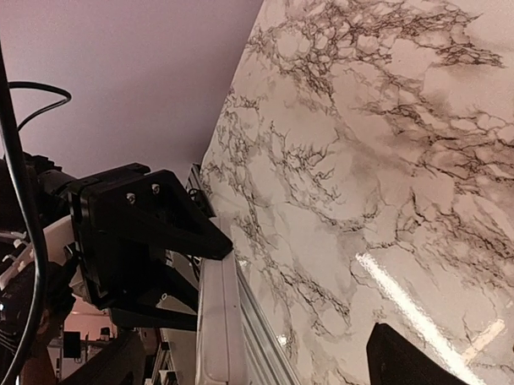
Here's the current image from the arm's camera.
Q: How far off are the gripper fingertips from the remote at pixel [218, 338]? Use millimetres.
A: 15 mm
